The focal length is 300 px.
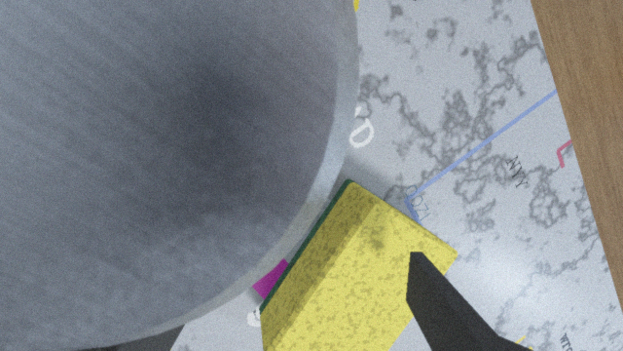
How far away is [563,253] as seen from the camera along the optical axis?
0.226 meters

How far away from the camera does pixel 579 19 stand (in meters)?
1.130

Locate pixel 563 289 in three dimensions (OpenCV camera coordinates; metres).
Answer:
(0.196, 0.088, 0.236)

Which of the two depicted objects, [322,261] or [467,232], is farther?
[467,232]

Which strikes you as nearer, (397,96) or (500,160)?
(397,96)

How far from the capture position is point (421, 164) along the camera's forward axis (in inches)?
7.03

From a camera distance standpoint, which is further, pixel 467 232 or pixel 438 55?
pixel 467 232

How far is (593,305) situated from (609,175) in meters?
1.589

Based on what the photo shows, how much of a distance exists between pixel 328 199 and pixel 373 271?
46mm

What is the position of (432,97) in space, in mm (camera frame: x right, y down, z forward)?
(68, -43, 169)

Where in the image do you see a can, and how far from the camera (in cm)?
(161, 156), 3.0 cm

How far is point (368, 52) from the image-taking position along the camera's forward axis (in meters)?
0.155

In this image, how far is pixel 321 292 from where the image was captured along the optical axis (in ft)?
0.463

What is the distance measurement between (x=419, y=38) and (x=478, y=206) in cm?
11.2

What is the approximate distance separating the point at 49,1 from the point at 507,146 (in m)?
0.219

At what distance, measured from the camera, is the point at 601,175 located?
1361mm

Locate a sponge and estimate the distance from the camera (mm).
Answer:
(348, 278), 142 mm

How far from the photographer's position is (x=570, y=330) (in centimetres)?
25.2

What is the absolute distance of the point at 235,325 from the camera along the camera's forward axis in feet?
0.583
